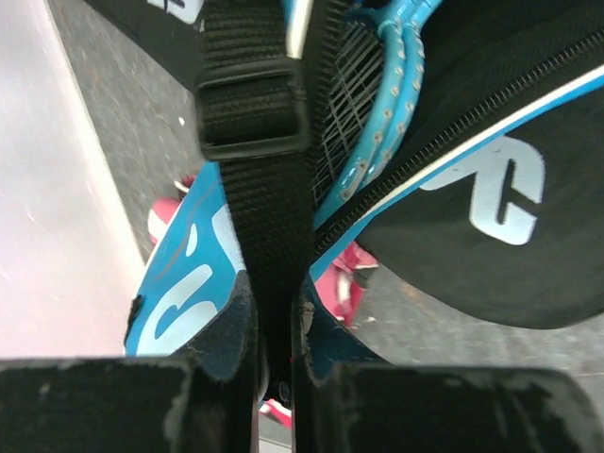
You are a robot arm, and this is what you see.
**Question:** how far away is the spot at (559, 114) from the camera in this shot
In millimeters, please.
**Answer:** 262 mm

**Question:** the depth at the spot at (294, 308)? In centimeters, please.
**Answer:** 10.2 cm

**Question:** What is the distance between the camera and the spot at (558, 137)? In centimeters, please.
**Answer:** 26.6 cm

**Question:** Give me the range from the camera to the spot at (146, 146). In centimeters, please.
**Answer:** 47.2 cm

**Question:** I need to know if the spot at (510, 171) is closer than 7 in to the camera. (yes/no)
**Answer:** No

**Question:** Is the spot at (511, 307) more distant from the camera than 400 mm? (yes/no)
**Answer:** No

